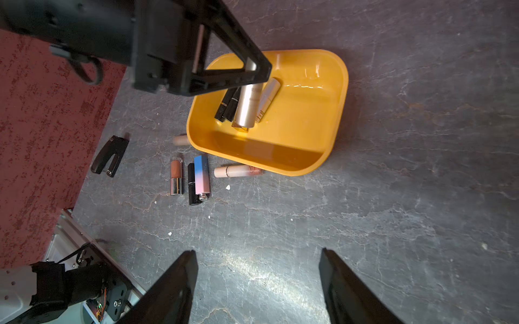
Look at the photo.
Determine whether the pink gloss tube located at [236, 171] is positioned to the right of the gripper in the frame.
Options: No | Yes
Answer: No
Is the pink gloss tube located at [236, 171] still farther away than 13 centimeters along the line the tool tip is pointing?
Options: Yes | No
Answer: Yes
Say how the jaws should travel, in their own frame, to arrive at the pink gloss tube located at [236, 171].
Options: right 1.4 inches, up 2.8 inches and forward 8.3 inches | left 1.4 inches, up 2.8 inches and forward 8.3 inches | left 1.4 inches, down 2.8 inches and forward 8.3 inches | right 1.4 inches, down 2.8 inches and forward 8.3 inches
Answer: left 1.4 inches, down 2.8 inches and forward 8.3 inches
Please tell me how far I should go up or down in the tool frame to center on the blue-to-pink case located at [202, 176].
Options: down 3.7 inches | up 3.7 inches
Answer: down 3.7 inches
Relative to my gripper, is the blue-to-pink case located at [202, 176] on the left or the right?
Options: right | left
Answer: left
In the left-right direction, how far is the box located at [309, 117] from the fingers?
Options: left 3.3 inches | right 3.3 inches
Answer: right 3.3 inches
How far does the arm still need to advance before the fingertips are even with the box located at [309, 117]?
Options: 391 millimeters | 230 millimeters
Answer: 230 millimeters
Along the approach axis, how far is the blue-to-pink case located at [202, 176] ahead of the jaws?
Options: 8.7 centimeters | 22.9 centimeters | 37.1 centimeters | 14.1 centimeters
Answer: 22.9 centimeters
